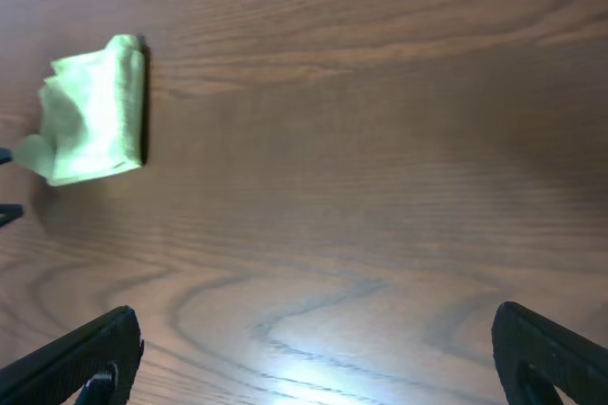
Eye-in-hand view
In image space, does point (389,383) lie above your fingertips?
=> No.
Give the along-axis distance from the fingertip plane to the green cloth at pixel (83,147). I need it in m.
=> That'd be 0.306 meters.
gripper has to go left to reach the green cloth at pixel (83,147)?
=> yes
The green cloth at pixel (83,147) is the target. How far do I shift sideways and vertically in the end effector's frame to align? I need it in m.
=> It's 0.246 meters to the left and 0.039 meters down.
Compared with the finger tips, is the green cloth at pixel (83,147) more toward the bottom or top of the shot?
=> The green cloth at pixel (83,147) is nearer the top of the shot than the finger tips.
